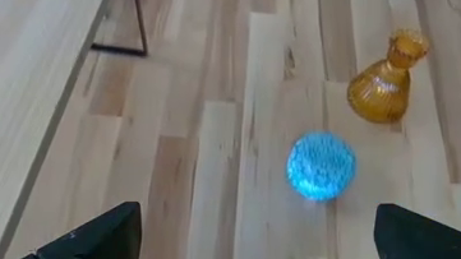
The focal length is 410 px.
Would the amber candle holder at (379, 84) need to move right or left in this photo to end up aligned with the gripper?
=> Left
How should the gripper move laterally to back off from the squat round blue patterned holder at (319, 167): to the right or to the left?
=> Left
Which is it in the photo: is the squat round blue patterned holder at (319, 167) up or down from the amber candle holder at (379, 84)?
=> Down
